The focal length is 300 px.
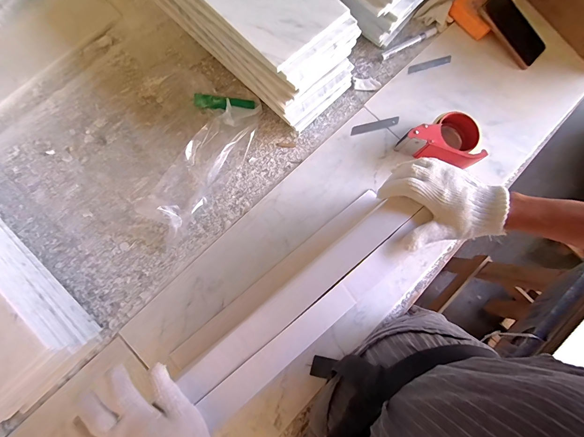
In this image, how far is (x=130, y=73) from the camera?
1.993 ft

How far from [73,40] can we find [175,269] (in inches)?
21.11

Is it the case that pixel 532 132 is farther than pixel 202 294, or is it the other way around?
pixel 532 132

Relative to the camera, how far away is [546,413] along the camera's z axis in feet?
0.570

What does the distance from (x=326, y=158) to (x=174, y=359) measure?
1.445ft

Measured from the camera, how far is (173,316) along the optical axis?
1.643 feet

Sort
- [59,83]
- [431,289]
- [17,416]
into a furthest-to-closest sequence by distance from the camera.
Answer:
[431,289] → [59,83] → [17,416]

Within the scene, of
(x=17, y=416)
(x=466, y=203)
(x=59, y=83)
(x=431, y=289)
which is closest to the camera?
(x=466, y=203)

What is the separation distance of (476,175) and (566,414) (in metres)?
0.509

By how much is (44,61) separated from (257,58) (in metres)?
0.477

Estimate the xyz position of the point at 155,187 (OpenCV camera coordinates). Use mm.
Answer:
(-254, -58, 553)

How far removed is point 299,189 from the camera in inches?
21.77

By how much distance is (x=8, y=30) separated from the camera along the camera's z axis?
1.999 feet

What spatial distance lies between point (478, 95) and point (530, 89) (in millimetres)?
111

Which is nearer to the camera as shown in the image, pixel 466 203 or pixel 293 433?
pixel 466 203

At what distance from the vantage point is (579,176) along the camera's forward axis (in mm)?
1318

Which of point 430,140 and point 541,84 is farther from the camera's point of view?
point 541,84

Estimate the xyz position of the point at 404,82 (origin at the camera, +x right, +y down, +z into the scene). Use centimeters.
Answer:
(23.1, -27.9, 60.9)

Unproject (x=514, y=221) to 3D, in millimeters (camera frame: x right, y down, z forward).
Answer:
(258, 4, 345)

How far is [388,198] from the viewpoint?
0.393m

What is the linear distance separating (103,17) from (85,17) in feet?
0.122

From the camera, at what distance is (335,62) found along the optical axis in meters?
0.498

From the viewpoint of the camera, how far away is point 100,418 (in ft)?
1.030
